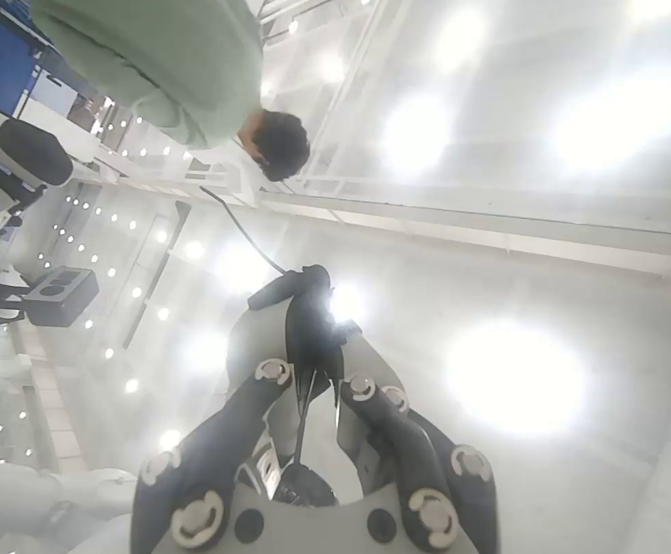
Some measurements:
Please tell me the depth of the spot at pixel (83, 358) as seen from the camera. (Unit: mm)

That's 5598mm.

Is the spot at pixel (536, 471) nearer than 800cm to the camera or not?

Yes.

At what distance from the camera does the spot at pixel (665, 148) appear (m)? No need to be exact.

About 3.66m from the camera.

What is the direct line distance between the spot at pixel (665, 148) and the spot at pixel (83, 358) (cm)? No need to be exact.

My estimate is 922cm.

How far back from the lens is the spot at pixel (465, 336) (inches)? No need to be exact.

Maybe 183in.

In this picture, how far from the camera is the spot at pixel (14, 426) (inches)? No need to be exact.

Roughly 175in from the viewpoint.

